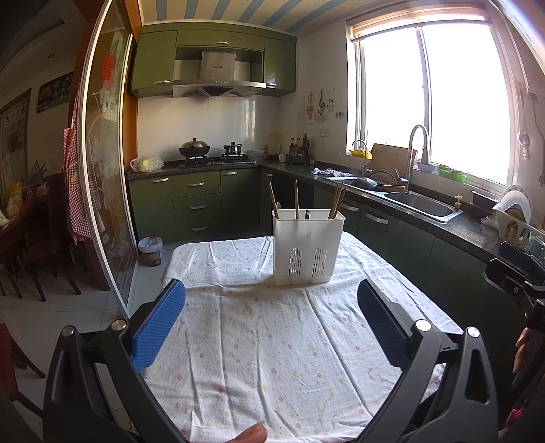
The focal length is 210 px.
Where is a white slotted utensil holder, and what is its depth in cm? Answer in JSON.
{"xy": [307, 248], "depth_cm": 41.9}
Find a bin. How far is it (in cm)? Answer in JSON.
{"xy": [150, 250], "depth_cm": 160.4}
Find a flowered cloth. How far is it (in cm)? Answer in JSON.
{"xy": [266, 357], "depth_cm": 27.8}
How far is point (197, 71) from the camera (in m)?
1.817
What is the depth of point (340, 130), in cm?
168.9
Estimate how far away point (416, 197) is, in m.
1.024
